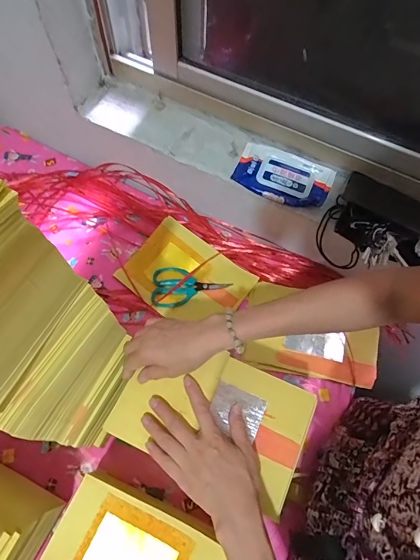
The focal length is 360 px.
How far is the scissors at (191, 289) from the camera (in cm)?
70.0
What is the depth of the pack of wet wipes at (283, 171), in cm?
65.0
